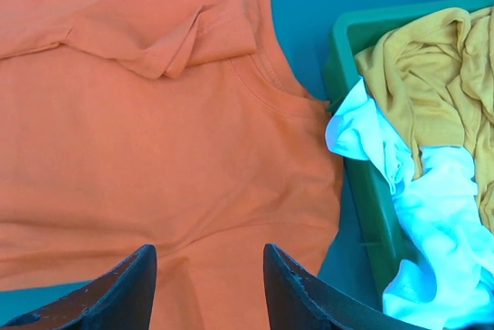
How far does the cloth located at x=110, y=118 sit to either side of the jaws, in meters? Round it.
0.09 m left

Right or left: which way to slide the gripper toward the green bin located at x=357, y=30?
right

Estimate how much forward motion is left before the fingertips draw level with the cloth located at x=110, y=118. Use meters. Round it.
around 0.17 m

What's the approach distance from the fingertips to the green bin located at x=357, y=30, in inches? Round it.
around 9 in

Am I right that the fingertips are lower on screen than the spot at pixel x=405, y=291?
no

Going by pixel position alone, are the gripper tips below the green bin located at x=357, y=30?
yes

